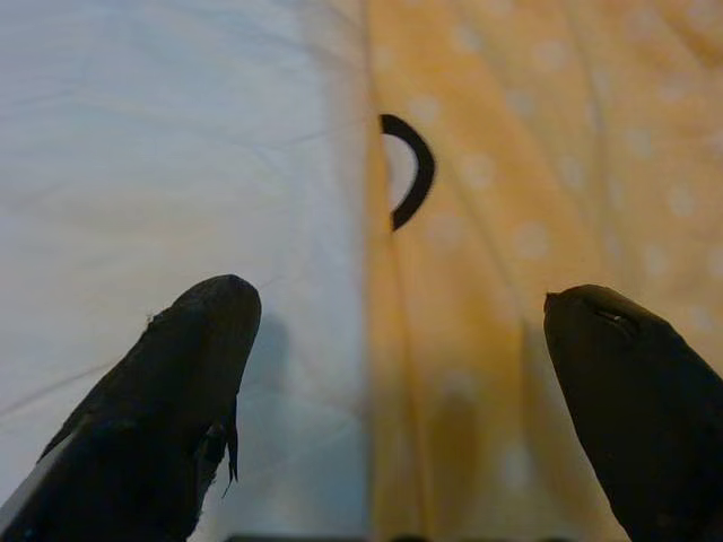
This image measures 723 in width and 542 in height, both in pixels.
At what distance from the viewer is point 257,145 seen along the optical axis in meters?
0.16

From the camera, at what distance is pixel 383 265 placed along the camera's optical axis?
13.6 cm

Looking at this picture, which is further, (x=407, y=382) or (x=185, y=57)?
(x=185, y=57)

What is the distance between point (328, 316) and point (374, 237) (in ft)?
0.09

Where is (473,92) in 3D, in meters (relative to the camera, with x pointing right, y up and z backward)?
(0.036, 0.060, -0.154)

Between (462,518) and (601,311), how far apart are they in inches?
2.60

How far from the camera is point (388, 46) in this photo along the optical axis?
15.9 centimetres

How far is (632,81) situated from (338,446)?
164 millimetres

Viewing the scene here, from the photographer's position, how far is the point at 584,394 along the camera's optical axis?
8.8 centimetres

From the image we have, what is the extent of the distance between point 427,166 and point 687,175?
0.09m

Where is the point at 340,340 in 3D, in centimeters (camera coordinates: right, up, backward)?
(-0.8, -2.1, -13.8)

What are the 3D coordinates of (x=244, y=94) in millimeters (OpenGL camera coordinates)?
(-44, 64, -166)

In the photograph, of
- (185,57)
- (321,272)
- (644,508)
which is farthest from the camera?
(185,57)

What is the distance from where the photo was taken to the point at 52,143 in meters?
0.16

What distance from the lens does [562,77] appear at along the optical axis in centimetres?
16.1

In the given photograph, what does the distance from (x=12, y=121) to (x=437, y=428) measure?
0.18 metres

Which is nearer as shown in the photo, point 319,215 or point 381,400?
point 381,400

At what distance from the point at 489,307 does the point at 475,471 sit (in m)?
0.04

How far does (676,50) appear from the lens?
0.578 ft

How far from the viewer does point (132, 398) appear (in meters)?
0.06

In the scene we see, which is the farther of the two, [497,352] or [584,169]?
[584,169]

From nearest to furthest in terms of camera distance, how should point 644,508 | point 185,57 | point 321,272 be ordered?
point 644,508 → point 321,272 → point 185,57

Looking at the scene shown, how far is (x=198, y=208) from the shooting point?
0.15m
